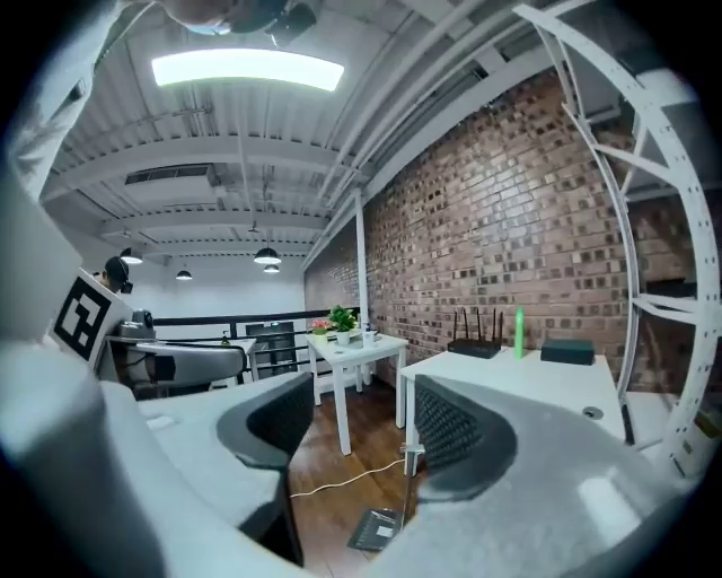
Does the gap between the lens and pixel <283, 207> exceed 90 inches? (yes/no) yes
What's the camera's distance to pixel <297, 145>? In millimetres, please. about 1563 millimetres
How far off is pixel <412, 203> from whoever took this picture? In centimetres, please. about 142.4 centimetres
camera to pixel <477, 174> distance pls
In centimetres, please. about 85.8 centimetres
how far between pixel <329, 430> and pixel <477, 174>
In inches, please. about 87.6 inches
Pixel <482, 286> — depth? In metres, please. about 0.936 metres
